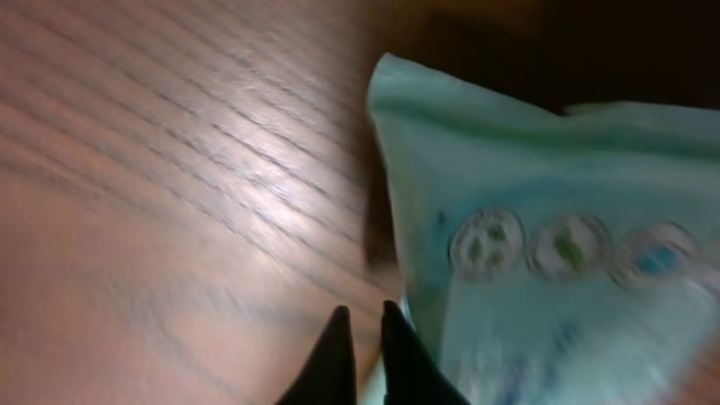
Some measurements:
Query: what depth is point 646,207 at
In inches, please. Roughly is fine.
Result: 3 inches
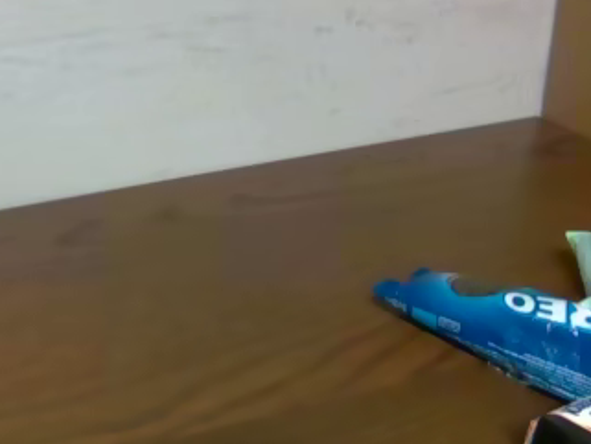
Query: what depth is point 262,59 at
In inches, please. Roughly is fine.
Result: 23 inches
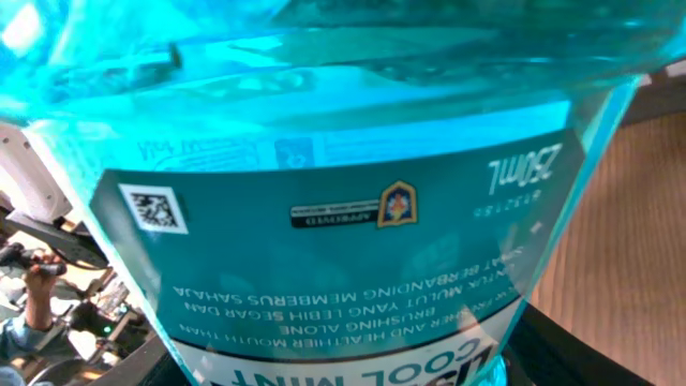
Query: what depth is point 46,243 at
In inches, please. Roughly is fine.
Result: 17 inches
